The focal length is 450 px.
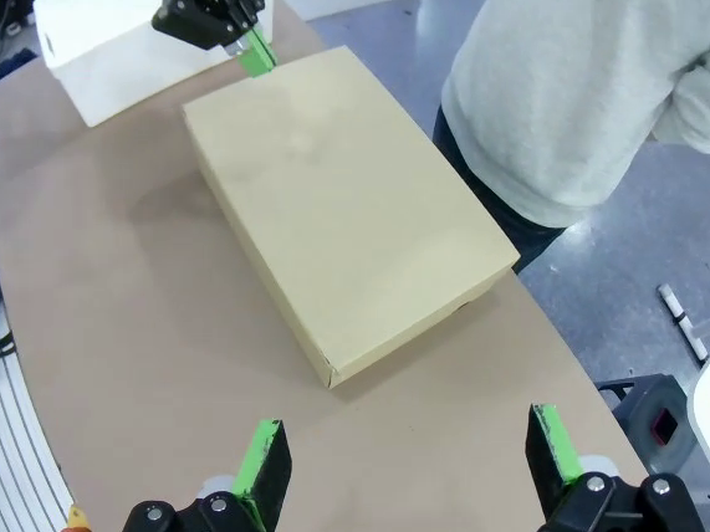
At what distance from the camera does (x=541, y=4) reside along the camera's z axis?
449mm

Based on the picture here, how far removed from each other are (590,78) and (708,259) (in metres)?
1.875

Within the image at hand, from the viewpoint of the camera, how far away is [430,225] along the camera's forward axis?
42.1 cm

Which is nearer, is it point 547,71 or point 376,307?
point 376,307

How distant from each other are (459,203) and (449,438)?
252 mm

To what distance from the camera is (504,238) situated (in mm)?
424

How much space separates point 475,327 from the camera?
0.513 m

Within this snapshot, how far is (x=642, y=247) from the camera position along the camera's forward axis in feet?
5.461

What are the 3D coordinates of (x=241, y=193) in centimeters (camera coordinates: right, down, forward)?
(-10.9, -7.0, 42.0)

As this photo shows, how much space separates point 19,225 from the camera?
51.3cm

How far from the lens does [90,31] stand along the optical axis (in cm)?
61.8

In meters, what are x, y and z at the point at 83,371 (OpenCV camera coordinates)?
(-0.319, 0.120, 0.452)

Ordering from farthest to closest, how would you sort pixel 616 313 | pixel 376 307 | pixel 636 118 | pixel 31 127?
pixel 616 313 > pixel 31 127 > pixel 636 118 > pixel 376 307

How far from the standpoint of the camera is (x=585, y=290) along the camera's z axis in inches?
61.15

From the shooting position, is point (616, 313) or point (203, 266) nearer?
point (203, 266)

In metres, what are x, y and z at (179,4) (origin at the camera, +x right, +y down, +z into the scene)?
(-0.115, -0.171, 0.245)

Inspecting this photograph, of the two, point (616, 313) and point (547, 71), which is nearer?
point (547, 71)

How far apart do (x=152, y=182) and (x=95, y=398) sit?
287mm

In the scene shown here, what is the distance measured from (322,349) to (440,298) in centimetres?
11.3

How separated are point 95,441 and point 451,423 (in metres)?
0.404

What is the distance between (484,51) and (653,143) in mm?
1968

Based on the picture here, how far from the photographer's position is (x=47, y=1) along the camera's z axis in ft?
1.721

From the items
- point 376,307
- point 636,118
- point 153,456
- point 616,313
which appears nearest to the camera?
point 376,307
